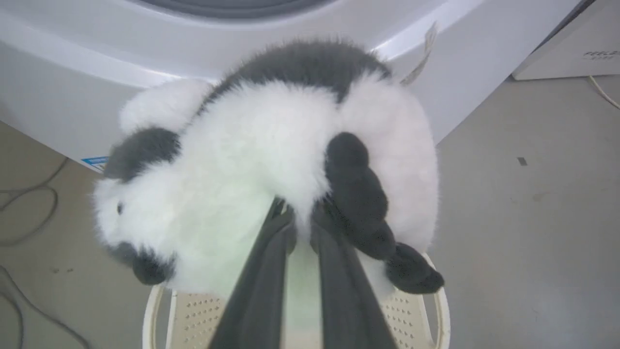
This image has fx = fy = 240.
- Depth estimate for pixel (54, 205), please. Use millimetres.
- It's 472mm away.
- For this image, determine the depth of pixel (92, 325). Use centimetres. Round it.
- Depth: 38cm.
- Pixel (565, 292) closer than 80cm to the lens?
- Yes
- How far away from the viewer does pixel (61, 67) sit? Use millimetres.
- About 215mm.
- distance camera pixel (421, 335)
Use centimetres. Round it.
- Estimated at 28cm.
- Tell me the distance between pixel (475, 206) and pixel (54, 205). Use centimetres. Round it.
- 86cm
